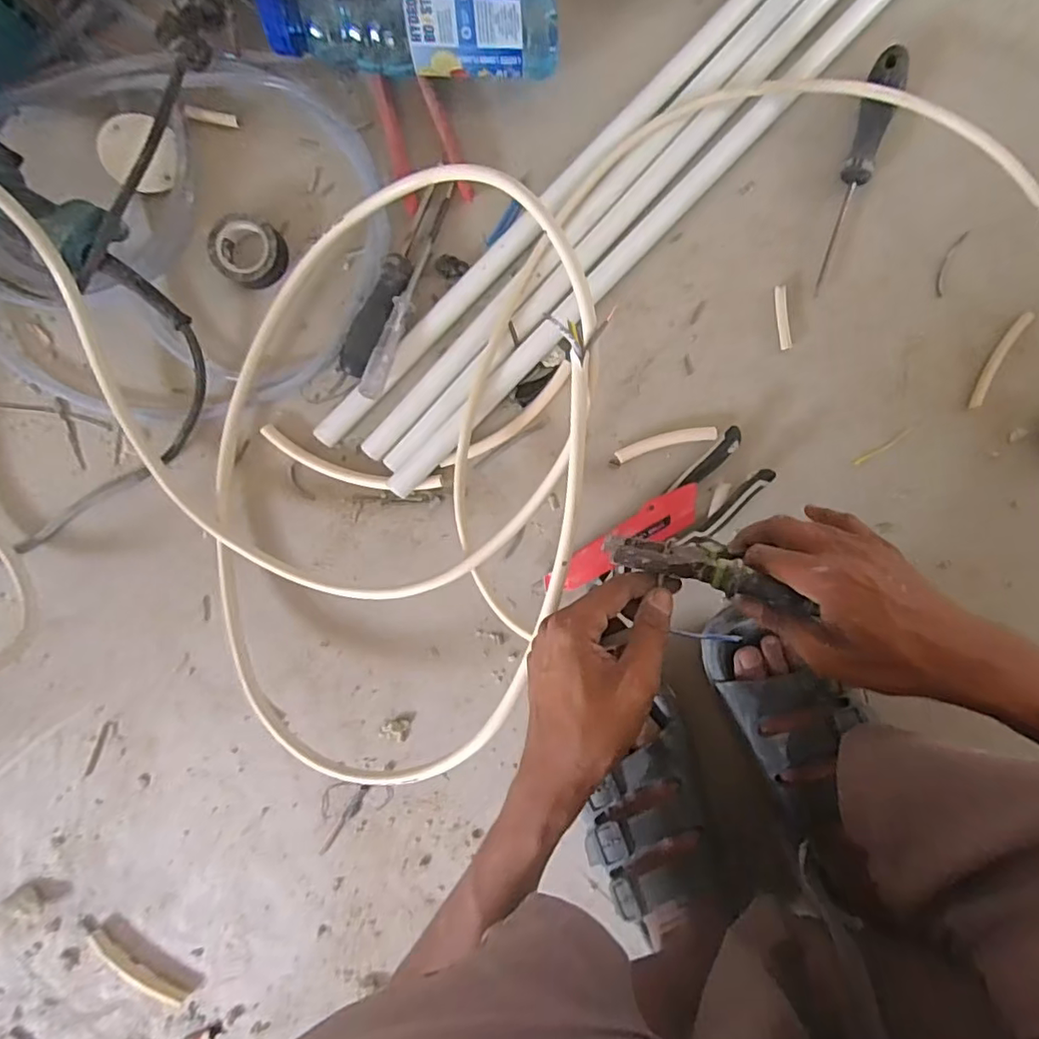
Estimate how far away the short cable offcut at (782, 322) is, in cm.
48.8
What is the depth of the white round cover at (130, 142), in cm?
47.7
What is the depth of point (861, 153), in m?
0.461
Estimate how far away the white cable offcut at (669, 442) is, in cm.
49.3
